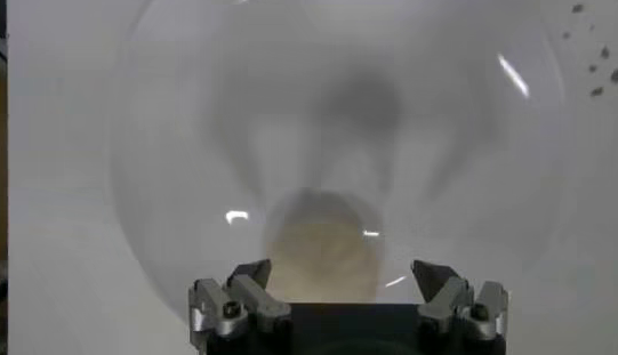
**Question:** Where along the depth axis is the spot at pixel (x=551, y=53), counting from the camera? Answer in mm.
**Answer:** approx. 274mm

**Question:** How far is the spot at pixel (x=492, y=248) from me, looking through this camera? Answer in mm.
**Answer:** approx. 287mm

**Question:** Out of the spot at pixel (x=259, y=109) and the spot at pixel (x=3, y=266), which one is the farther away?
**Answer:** the spot at pixel (x=3, y=266)

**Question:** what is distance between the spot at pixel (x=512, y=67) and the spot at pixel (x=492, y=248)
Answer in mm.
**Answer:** approx. 138mm

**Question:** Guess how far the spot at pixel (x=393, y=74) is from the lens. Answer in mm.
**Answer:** approx. 271mm

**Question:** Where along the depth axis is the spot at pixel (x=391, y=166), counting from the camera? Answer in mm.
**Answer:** approx. 280mm

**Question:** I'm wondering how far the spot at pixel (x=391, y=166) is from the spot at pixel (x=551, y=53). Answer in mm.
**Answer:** approx. 149mm

